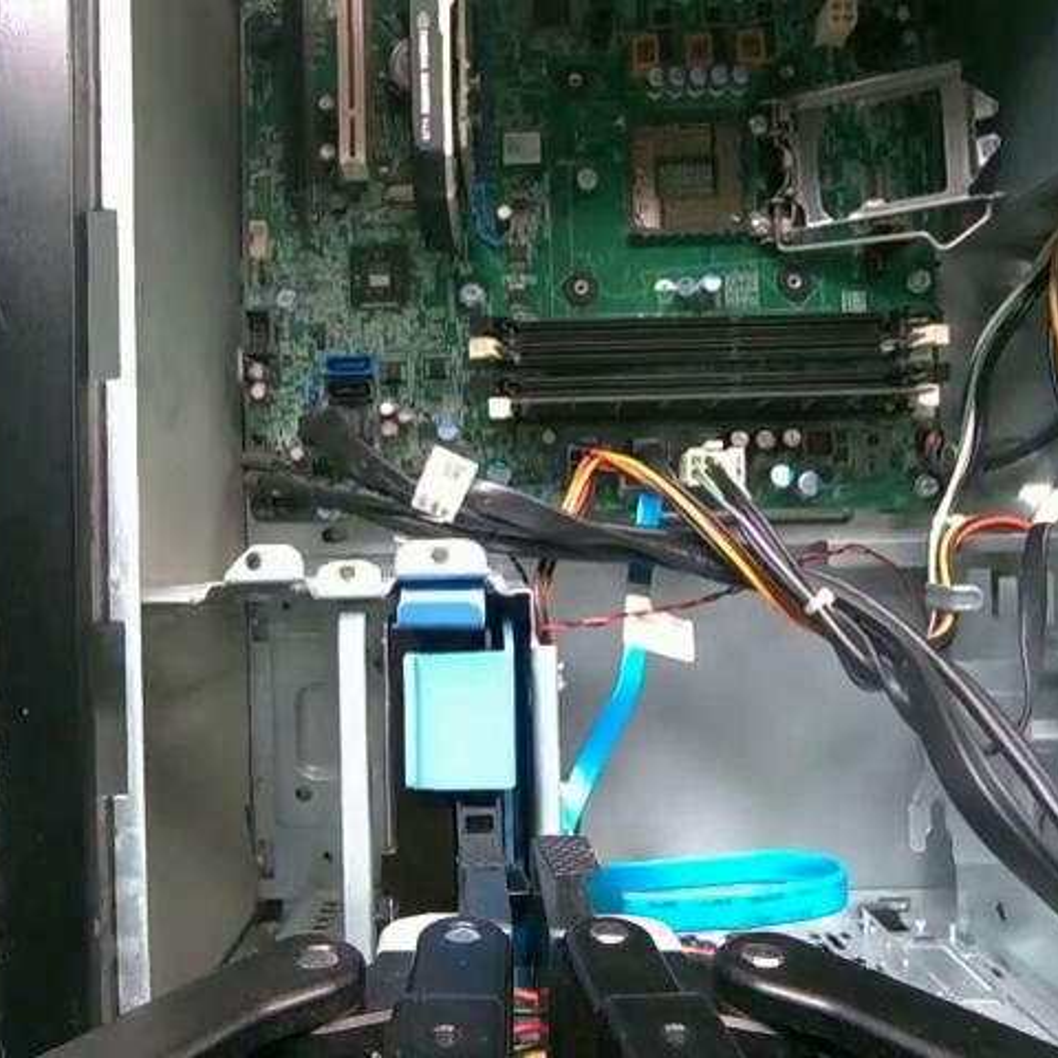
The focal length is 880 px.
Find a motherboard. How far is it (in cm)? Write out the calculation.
Location: (554, 230)
Opposite edges: (245, 258), (937, 258)
Span in pixels = 937 - 245 = 692 px
True span ≈ 24.3 cm
Distance = focal length × true span / span in pixels = 880 × 24.3 / 692 = 30.9 cm
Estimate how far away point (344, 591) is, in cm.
16.7
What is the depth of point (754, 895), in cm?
17.3
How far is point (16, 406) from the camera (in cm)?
15.4
